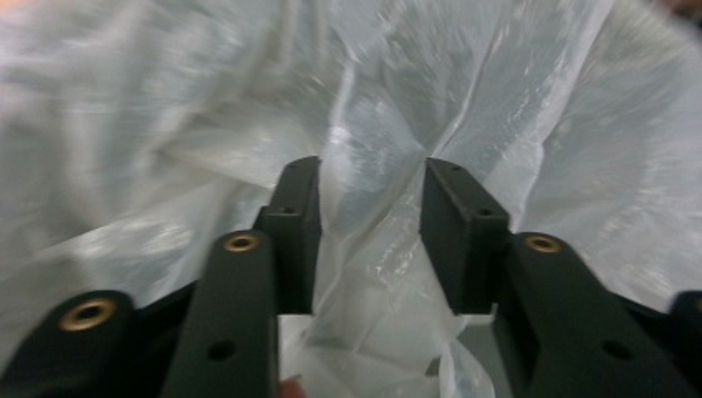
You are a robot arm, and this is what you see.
pixel (221, 354) depth from viewpoint:
54 millimetres
pixel (489, 251) distance to camera:
81 millimetres
straight-line distance pixel (221, 354) to pixel (489, 251):
59 millimetres
